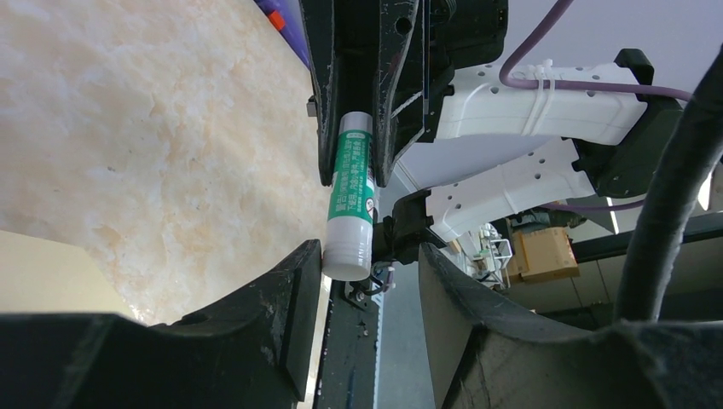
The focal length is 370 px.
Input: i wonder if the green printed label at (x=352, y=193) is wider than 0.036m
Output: No.
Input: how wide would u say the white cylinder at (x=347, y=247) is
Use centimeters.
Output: Approximately 1.8cm.
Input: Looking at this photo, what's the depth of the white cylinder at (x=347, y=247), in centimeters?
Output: Approximately 14.4cm.
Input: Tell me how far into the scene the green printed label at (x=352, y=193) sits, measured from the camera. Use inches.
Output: Approximately 6.2in.
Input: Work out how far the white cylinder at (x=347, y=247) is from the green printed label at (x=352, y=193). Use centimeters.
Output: Approximately 2.5cm.
